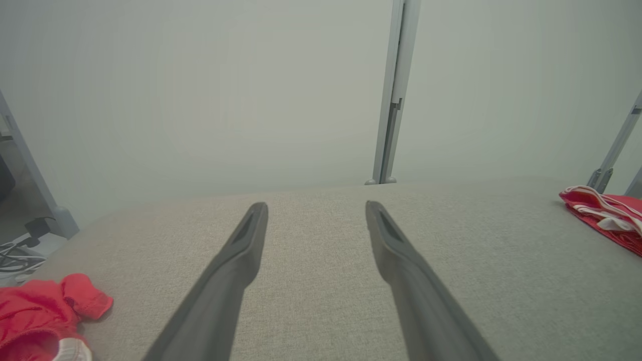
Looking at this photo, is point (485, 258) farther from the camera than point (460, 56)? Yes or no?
No
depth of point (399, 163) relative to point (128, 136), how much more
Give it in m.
0.207 m
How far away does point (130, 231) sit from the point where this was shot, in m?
0.384 m
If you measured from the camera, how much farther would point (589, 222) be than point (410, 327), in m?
0.317 m
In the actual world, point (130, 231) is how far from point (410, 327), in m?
0.459 m
